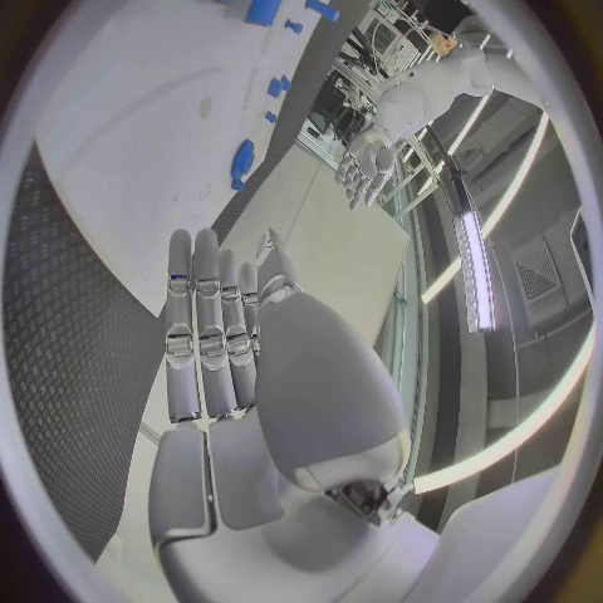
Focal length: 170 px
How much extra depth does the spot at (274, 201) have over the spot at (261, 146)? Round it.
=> approximately 0.7 metres
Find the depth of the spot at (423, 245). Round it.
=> approximately 1.8 metres
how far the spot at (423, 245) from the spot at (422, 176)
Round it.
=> approximately 0.9 metres
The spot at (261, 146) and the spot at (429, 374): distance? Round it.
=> approximately 2.2 metres
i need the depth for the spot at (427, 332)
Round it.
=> approximately 1.6 metres
